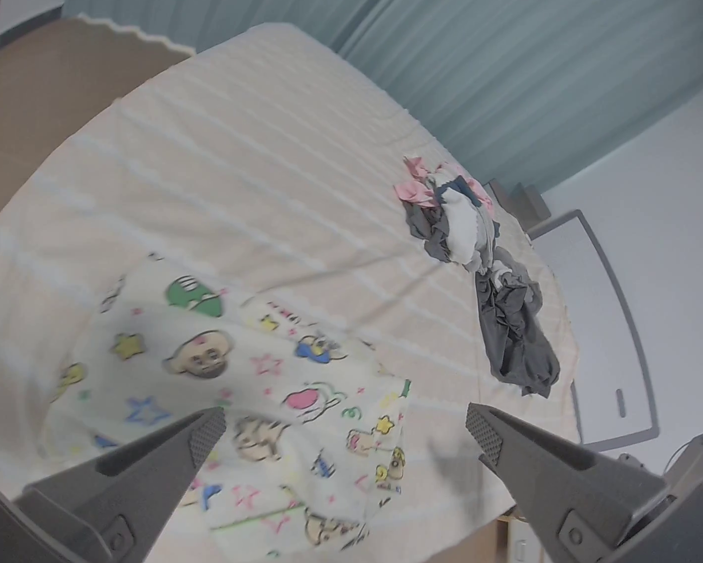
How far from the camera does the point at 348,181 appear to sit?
0.461 meters

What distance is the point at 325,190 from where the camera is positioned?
40.7 centimetres

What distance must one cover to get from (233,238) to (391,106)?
963mm

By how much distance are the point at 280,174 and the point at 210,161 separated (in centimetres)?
10.3

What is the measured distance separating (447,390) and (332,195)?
376 mm

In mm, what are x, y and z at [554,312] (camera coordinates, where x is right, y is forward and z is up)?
(983, 1054, -147)

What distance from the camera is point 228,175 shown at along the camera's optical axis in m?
0.300

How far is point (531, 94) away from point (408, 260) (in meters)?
1.488

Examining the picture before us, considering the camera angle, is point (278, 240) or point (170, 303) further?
point (278, 240)

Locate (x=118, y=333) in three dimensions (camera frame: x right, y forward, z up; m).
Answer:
(-0.163, 0.139, -0.036)

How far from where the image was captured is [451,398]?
0.396m

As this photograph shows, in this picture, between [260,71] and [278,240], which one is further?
[260,71]

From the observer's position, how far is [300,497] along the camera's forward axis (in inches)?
7.18

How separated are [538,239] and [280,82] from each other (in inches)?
73.57

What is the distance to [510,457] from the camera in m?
0.064

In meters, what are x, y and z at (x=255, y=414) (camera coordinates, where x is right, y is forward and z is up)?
(-0.074, 0.178, -0.103)

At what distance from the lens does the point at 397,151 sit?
0.701 m

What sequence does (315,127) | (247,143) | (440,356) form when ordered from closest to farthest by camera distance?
(247,143)
(440,356)
(315,127)

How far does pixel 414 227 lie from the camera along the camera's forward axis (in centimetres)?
53.4

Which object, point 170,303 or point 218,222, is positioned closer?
point 170,303

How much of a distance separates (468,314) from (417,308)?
0.648ft

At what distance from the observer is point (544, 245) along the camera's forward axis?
5.053 ft

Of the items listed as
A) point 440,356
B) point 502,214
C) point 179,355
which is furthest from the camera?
point 502,214
